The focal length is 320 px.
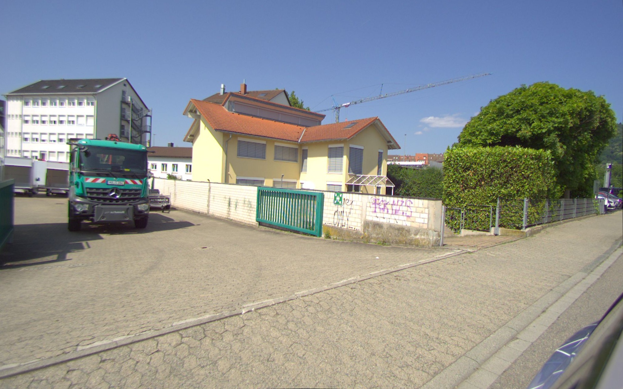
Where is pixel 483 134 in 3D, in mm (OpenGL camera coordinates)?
(7002, 2161, -12823)

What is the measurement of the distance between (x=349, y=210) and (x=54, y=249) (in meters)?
8.02

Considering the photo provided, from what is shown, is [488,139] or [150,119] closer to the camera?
[488,139]

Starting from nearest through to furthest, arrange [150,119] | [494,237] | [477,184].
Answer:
[494,237] → [477,184] → [150,119]

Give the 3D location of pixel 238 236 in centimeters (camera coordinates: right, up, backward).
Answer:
(-238, -153, -1120)

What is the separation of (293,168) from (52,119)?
53.1 m

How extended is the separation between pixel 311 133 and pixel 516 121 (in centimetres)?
2157

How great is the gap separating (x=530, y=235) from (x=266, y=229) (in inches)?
371

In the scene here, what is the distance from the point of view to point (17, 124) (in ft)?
195

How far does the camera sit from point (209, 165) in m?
28.4

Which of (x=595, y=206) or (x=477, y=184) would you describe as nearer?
(x=477, y=184)

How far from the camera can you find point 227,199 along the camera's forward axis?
55.2 ft

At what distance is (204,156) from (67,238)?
1971 cm

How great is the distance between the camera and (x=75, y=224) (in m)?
11.2

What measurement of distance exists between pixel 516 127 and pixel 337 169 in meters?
17.1

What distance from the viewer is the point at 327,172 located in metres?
29.0

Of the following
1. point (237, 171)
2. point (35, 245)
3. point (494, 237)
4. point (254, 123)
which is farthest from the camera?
point (254, 123)

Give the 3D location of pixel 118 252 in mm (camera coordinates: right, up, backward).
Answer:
(-4542, -1428, -7765)

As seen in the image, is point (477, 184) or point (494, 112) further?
point (494, 112)

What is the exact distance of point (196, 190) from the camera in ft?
66.1

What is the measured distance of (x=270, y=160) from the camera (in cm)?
2962

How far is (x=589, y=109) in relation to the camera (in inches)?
498

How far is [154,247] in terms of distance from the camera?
8.56 metres
